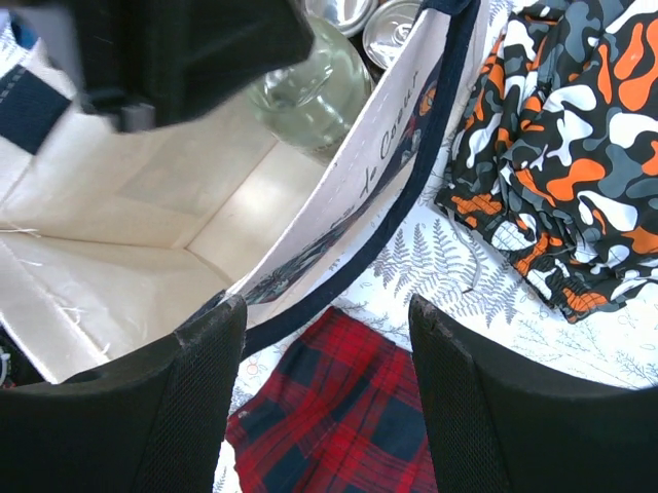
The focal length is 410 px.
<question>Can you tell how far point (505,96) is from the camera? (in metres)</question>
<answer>0.354 m</answer>
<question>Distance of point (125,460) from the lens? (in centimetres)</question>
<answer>6.3 cm</answer>
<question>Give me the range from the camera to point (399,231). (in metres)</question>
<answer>0.406 m</answer>
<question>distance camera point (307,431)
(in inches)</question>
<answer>13.7 in</answer>
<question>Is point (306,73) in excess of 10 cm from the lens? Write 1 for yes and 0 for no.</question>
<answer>1</answer>
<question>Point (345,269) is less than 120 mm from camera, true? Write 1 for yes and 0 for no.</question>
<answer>0</answer>
